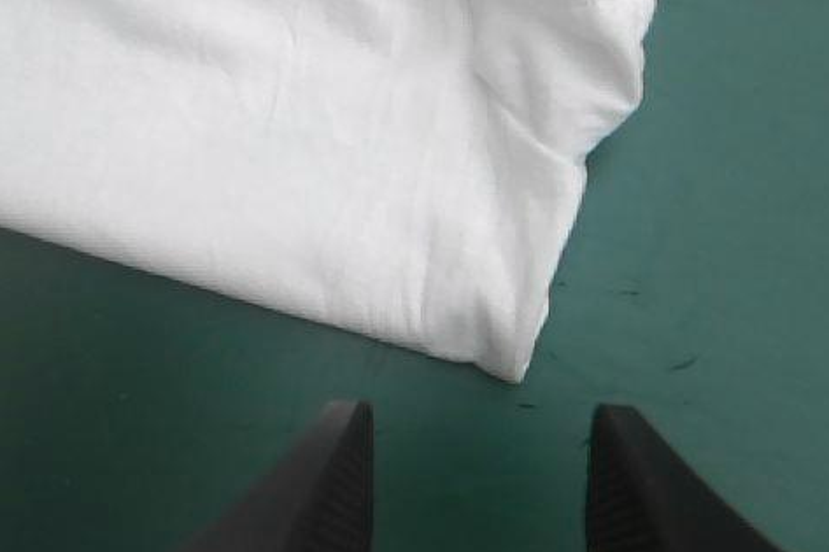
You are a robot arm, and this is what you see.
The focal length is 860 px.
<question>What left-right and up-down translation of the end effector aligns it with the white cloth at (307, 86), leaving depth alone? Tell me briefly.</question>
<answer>Translate 4.8 cm to the left and 2.7 cm up.</answer>
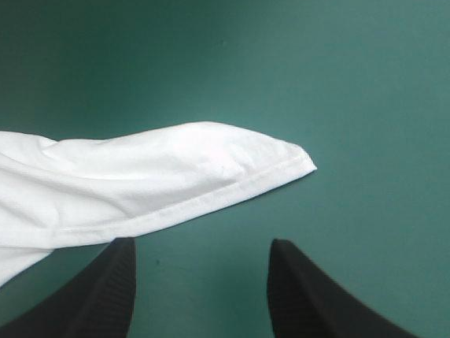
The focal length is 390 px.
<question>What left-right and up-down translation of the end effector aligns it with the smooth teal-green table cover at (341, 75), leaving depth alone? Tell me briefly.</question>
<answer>Translate 14.6 cm to the right and 1.5 cm up.</answer>
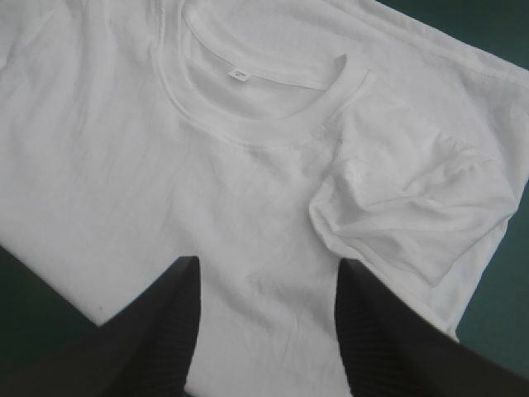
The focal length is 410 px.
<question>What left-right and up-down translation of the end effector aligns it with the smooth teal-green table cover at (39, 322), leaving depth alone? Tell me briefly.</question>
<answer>Translate 16.6 cm to the left and 13.1 cm down.</answer>
